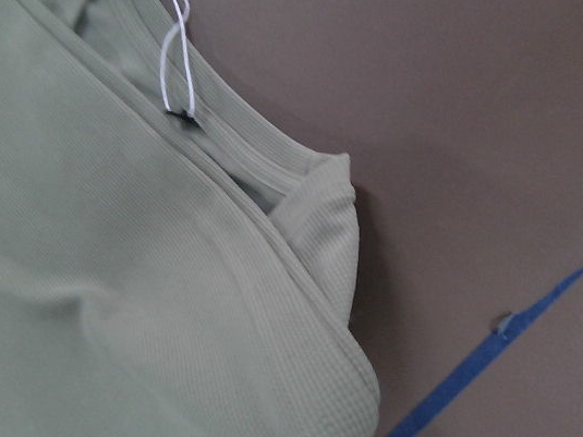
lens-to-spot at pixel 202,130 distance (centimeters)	27.2
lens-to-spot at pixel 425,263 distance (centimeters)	25.5
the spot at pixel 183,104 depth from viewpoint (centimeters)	27.2
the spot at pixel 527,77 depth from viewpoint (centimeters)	24.3
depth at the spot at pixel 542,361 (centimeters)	24.5
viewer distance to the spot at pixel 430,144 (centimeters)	25.3
